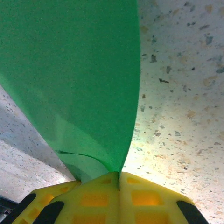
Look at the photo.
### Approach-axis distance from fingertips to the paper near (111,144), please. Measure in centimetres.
2.2 cm

